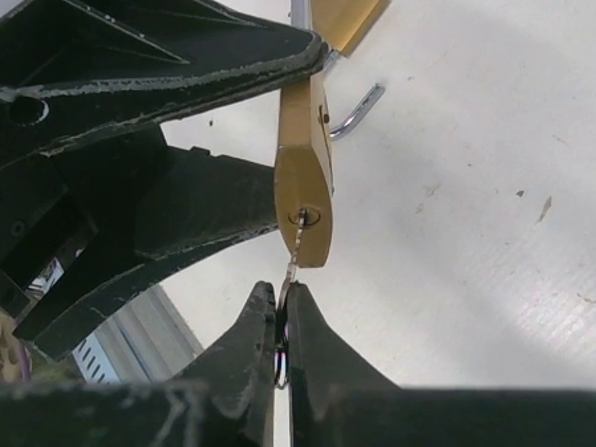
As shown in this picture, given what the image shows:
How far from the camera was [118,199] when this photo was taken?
0.206 metres

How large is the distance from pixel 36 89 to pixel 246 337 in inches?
3.35

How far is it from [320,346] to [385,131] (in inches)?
11.00

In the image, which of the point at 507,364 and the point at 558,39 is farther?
the point at 558,39

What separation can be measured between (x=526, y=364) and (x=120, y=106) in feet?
0.812

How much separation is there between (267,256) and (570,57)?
0.766 ft

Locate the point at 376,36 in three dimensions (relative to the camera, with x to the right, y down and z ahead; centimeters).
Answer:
(5.6, -13.5, 37.5)

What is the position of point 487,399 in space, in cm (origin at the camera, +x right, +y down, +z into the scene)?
(1.3, 1.2, 3.4)

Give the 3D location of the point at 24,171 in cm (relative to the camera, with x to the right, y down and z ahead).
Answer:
(-8.9, -1.7, 16.6)

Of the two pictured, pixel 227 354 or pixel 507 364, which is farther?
pixel 507 364

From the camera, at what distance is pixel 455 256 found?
31.3 centimetres

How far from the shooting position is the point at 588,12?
300 mm

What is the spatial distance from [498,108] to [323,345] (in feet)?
0.876

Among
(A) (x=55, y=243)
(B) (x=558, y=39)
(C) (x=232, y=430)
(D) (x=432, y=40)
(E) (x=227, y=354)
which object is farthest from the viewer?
(D) (x=432, y=40)

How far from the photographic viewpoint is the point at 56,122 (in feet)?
0.442

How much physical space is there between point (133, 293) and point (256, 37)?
10.5 centimetres

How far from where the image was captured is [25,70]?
149mm

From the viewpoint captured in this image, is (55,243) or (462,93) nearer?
(55,243)

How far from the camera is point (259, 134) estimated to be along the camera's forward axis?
1.365 feet

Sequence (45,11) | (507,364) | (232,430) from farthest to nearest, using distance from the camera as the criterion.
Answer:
1. (507,364)
2. (45,11)
3. (232,430)

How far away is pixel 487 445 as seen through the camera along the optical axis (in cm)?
3.2

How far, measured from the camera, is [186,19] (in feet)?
0.528

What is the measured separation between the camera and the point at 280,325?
0.372 ft
